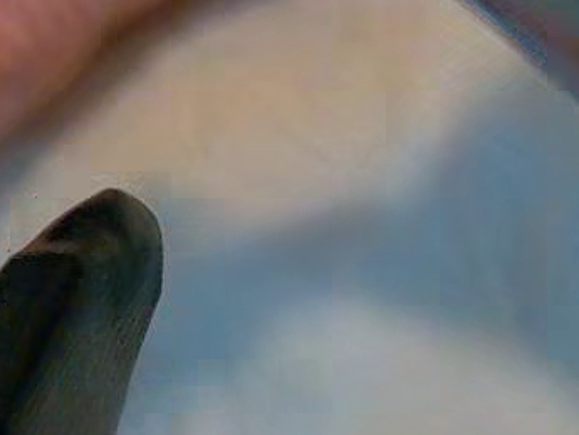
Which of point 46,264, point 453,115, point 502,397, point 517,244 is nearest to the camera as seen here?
point 46,264

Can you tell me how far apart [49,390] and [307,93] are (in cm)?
30.8

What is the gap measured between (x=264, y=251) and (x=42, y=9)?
0.521ft

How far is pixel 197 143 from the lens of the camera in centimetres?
34.4

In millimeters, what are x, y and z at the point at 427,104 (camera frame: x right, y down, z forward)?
(71, -58, 344)

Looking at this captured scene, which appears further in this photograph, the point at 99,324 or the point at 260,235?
the point at 260,235

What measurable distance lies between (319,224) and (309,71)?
11.2 cm

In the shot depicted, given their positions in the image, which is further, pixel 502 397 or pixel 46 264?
pixel 502 397

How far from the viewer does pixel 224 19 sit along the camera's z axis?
16.53 inches

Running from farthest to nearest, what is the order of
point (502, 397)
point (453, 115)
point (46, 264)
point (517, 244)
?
point (453, 115) > point (517, 244) > point (502, 397) > point (46, 264)

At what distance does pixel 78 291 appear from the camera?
0.245ft

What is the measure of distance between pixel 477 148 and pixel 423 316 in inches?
3.78

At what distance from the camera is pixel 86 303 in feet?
0.247

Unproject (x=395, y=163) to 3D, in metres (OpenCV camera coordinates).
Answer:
(0.050, -0.025, 0.318)

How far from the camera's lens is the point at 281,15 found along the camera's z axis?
16.47 inches

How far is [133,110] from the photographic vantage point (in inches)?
14.46

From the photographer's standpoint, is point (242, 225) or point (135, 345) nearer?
point (135, 345)

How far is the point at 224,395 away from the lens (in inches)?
10.44

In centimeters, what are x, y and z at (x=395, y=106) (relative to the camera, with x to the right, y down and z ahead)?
(5.5, -5.7, 34.5)

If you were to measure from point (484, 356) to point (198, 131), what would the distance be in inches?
7.11

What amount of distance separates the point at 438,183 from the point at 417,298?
6.2 cm

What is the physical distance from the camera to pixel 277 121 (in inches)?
13.69

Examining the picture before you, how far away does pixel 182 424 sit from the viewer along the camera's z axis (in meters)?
0.266
